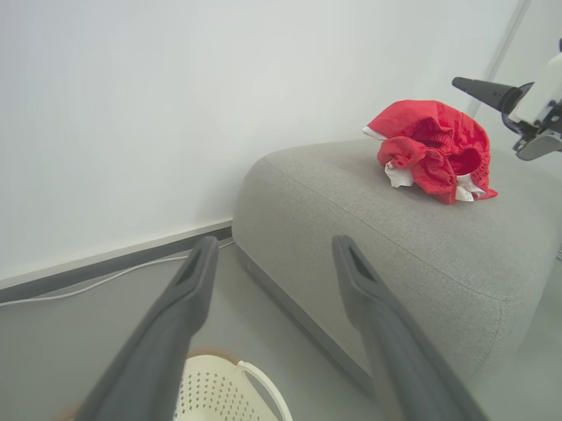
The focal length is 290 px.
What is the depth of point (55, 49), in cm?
42.8
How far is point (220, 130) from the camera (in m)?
0.717
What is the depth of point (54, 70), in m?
0.442
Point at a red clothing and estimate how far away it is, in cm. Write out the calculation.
Pixel: (432, 145)
Edge pixels: (420, 100), (435, 198)
Apparent size = sqrt((435 - 420)^2 + (198 - 100)^2) = 99 px
True size ≈ 17.3 cm
Depth = focal length * true size / apparent size = 290 * 17.3 / 99 = 50.7 cm
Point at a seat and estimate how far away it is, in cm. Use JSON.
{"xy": [403, 234], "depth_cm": 43.6}
